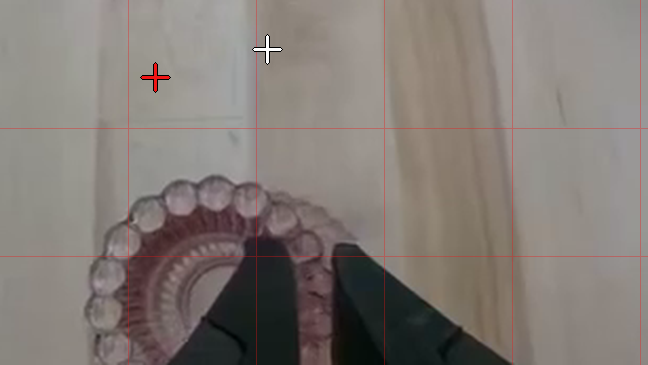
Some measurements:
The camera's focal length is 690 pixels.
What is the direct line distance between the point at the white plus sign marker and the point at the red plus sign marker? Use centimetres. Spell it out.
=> four centimetres
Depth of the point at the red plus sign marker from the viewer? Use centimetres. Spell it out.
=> twenty-four centimetres
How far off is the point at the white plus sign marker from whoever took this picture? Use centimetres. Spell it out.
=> twenty-five centimetres
